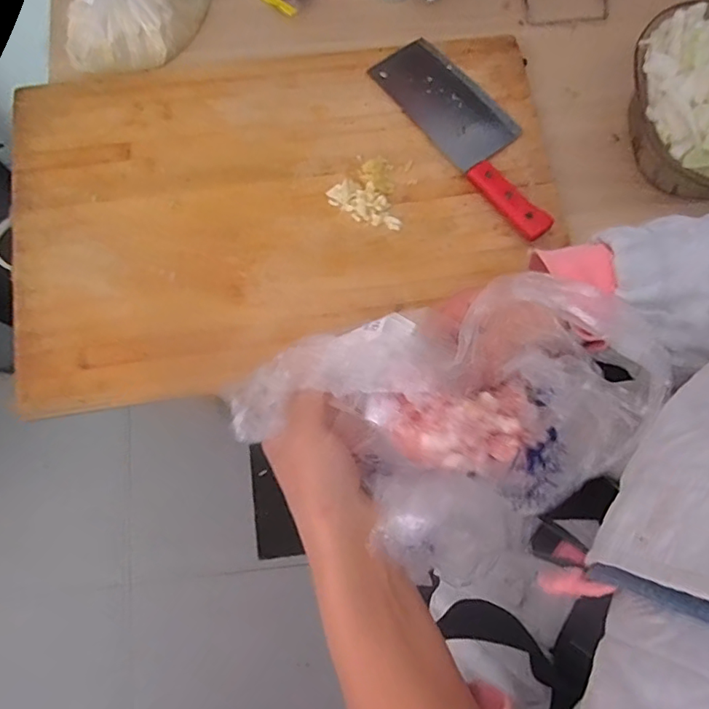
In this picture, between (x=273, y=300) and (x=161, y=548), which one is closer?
(x=273, y=300)

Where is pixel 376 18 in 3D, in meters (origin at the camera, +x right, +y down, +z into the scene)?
(0.027, -0.401, 0.609)

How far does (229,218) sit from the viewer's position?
1.713 feet

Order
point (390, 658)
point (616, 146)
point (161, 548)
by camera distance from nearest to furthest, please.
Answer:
point (390, 658) → point (616, 146) → point (161, 548)

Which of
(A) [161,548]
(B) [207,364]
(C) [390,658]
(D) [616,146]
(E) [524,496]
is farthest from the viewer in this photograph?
(A) [161,548]

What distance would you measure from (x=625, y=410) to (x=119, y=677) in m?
1.271

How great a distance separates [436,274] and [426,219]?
6.1 cm

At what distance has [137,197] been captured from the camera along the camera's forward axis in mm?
519

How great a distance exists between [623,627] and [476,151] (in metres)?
0.462

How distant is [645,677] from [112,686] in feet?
4.180

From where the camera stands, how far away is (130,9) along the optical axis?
53.1cm

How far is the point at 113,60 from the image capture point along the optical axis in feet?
1.825

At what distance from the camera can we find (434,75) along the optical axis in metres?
0.559

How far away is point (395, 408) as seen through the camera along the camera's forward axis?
9.65 inches

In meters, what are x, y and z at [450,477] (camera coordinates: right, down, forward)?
(0.048, 0.061, 0.258)

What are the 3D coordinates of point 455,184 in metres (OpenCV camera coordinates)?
(0.105, -0.177, 0.535)

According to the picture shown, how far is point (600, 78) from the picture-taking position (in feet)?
1.916

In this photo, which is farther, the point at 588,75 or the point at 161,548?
the point at 161,548

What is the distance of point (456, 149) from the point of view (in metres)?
0.540

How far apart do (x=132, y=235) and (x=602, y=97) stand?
538mm

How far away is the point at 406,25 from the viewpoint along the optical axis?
61.1 cm

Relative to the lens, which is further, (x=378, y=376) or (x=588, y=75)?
(x=588, y=75)

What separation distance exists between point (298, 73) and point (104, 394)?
390 mm
